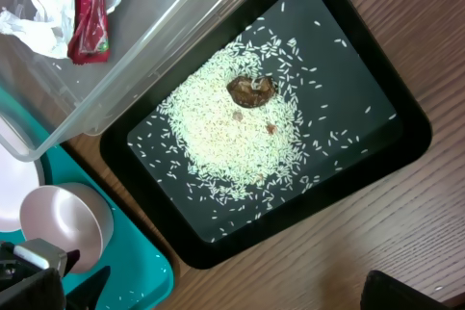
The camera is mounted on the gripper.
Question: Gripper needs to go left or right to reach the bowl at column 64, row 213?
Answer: The answer is left.

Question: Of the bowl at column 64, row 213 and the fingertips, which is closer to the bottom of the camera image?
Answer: The fingertips are closer to the bottom edge than the bowl at column 64, row 213.

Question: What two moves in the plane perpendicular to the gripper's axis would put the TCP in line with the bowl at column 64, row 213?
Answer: It's 19.5cm to the left and 15.0cm down.

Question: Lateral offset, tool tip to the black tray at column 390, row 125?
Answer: That's 16.3cm to the right.

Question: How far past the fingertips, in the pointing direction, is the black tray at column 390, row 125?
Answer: That'd be 20.5cm.

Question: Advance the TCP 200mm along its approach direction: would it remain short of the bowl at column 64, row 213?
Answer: Yes.

